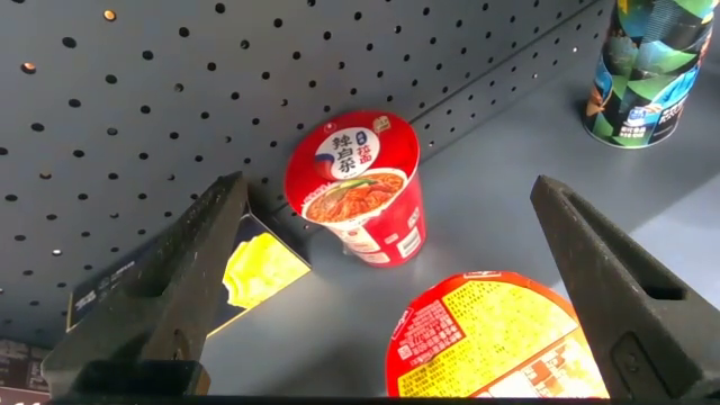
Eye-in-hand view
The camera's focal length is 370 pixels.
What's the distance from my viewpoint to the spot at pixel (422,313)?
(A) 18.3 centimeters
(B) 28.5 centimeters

A

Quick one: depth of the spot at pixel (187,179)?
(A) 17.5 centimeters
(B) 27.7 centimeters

B

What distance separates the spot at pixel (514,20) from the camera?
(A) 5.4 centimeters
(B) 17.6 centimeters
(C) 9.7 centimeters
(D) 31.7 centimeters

D

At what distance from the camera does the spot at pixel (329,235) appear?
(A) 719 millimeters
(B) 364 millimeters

B

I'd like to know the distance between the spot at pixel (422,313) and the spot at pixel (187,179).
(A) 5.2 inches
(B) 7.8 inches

B

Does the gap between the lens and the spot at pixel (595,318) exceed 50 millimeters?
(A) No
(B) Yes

B

